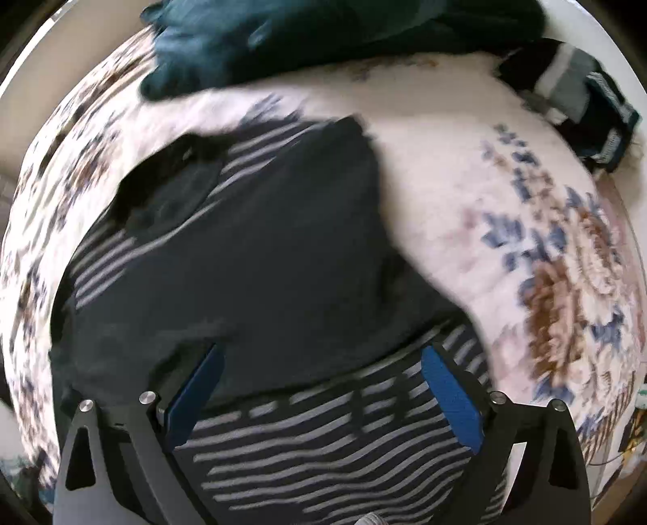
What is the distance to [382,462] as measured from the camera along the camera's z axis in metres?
0.186

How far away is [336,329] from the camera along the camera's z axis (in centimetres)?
21.5

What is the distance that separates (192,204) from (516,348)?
410 millimetres

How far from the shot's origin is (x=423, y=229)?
0.778 feet

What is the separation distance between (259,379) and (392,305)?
13.9 centimetres

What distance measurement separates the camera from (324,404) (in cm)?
21.0

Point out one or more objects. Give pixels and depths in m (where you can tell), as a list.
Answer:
- dark teal garment [282, 36]
- floral blanket [505, 210]: 0.236 m

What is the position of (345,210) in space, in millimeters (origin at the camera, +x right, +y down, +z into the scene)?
(25, -56, 222)

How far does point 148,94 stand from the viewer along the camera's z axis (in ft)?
1.013

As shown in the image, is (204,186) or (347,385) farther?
(204,186)

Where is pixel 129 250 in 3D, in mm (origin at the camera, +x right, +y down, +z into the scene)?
(-249, -30, 263)

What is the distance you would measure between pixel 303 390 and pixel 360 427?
0.065 meters

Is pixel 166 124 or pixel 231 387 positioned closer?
pixel 231 387

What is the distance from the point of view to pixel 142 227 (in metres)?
0.267

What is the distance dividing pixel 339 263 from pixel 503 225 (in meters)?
0.206

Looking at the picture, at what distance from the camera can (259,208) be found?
24.4 cm

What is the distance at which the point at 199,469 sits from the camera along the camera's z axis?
0.198m
